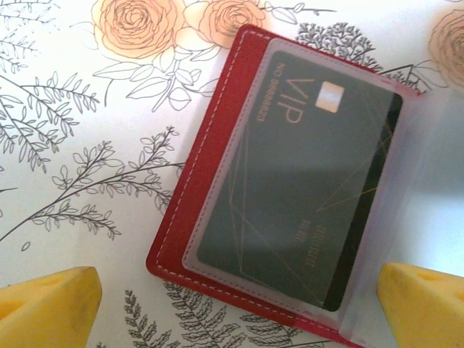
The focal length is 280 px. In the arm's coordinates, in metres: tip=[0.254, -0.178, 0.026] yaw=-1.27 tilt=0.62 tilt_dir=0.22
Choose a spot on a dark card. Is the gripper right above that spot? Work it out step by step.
Dark card: pixel (284, 230)
Where the gripper would land: (238, 274)
Offset right in the image ~ 0.016 m
Offset up in the image ~ 0.015 m
Image right, in the arm's axes = (cos(yaw), sin(yaw)) = (cos(-1.27), sin(-1.27)) = (0.296, -0.955)
Image up, in the arm's axes = (-sin(yaw), cos(yaw)) = (0.955, 0.296)
Move = offset right * image right + offset up * image up = 0.016 * (0.296, -0.955) + 0.015 * (0.955, 0.296) = (0.019, -0.011) m
Goal = tip + move = (0.254, -0.178) + (0.019, -0.011) = (0.273, -0.189) m
Distance to move = sqrt(0.019**2 + (-0.011)**2) = 0.022 m
Lined up (within 0.02 m)? 0.022 >= 0.02, so no
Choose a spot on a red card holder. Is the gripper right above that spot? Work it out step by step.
Red card holder: pixel (251, 41)
Where the gripper would land: (238, 274)
Offset right in the image ~ 0.007 m
Offset up in the image ~ 0.089 m
Image right, in the arm's axes = (cos(yaw), sin(yaw)) = (cos(-1.27), sin(-1.27)) = (0.296, -0.955)
Image up, in the arm's axes = (-sin(yaw), cos(yaw)) = (0.955, 0.296)
Move = offset right * image right + offset up * image up = 0.007 * (0.296, -0.955) + 0.089 * (0.955, 0.296) = (0.087, 0.020) m
Goal = tip + move = (0.254, -0.178) + (0.087, 0.020) = (0.341, -0.158) m
Distance to move = sqrt(0.087**2 + 0.020**2) = 0.089 m
Lined up (within 0.02 m)? 0.089 >= 0.02, so no
